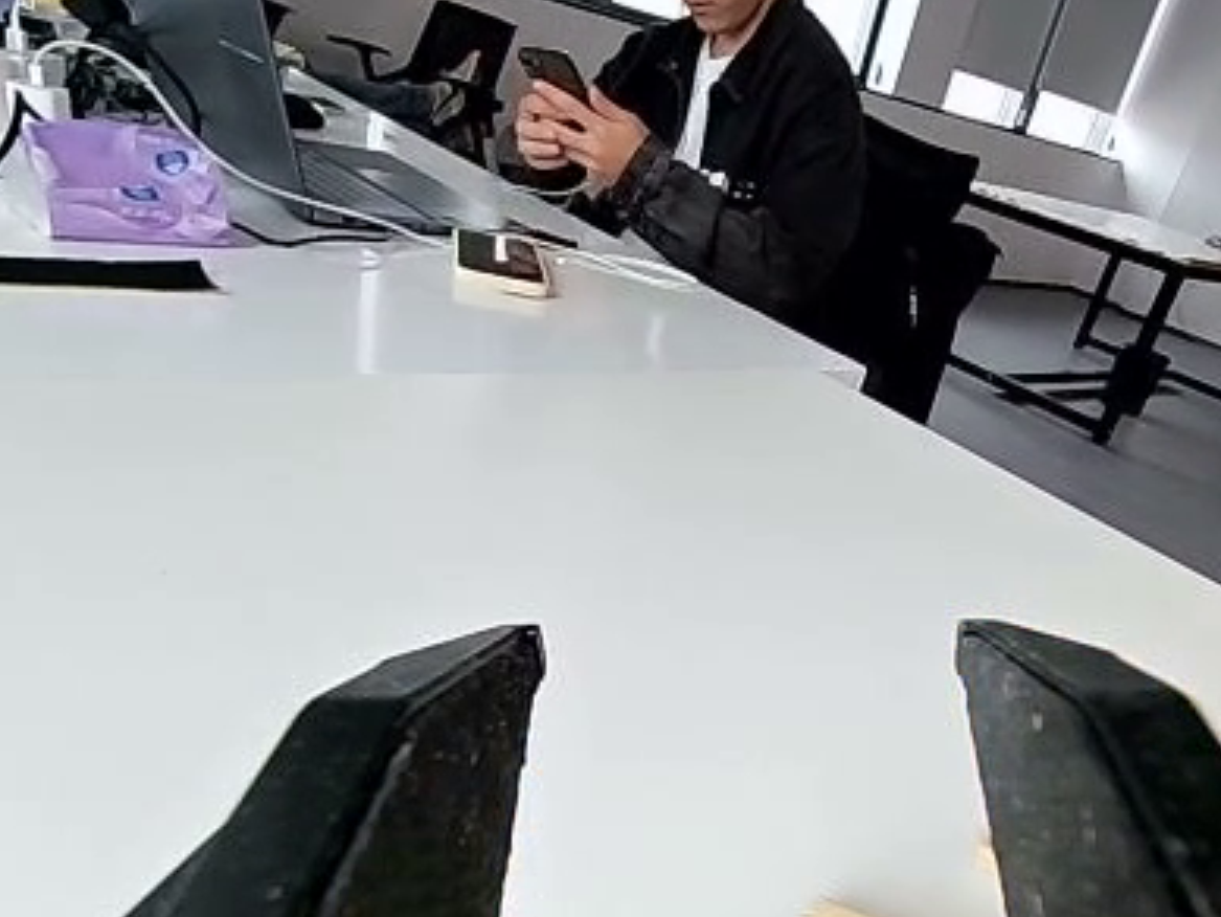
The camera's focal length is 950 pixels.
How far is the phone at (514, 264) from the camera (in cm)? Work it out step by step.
Physical size ≈ 8.3 cm
Edges: (456, 259), (547, 268)
Apparent size = sqrt((547 - 456)^2 + (268 - 259)^2) = 91 px
Distance from the camera = focal length * physical size / apparent size = 950 * 8.3 / 91 = 86.6 cm
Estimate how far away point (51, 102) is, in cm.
75.4
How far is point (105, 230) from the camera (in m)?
0.702
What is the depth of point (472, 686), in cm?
8.2
